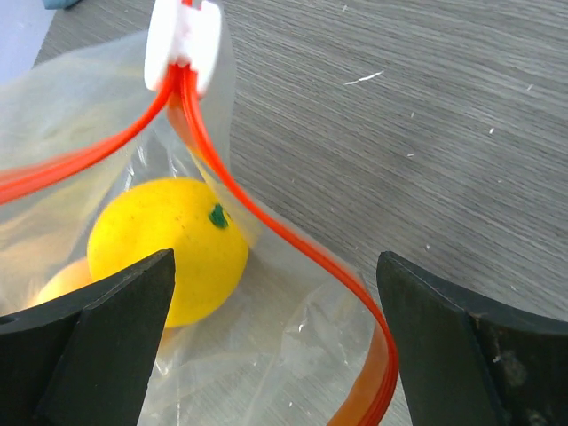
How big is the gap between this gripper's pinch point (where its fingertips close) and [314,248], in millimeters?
77

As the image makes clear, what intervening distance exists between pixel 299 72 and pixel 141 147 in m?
0.15

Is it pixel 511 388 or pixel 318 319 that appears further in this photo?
pixel 318 319

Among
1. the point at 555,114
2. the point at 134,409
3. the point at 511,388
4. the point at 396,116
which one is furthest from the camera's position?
the point at 396,116

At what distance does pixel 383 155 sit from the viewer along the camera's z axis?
212 mm

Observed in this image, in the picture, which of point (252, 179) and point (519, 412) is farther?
point (252, 179)

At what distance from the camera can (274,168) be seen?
248mm

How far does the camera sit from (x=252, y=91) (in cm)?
26.6

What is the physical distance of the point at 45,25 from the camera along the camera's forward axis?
0.44 m

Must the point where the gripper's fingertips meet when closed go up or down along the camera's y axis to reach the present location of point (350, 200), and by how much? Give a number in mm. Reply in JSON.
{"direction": "up", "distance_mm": 28}

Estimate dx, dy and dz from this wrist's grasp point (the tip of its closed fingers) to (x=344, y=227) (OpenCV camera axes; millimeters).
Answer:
(43, -11, 69)

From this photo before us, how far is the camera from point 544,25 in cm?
18.0

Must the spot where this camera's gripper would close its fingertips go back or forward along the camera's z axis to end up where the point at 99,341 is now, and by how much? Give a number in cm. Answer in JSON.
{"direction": "back", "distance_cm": 6.0}

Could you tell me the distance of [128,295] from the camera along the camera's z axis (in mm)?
105

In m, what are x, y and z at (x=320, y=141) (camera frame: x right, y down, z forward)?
(0.028, -0.050, 0.233)

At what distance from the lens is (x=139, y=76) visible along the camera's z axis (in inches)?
13.08

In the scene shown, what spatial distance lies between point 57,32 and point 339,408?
1.676ft

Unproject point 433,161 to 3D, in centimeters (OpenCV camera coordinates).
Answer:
(8.8, -3.1, 19.8)

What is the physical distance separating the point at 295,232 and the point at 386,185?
6.6 cm

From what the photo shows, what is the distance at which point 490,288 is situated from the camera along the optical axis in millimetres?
177

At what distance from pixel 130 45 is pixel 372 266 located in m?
0.32

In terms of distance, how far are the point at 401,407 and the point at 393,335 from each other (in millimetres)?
91

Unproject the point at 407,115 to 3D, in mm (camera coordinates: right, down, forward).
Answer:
(77, -60, 207)

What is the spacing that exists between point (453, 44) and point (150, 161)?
242 mm

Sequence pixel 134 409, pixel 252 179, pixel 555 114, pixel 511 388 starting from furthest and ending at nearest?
1. pixel 252 179
2. pixel 555 114
3. pixel 134 409
4. pixel 511 388

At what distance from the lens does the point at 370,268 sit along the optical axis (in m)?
0.21

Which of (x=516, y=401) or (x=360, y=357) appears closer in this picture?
(x=516, y=401)
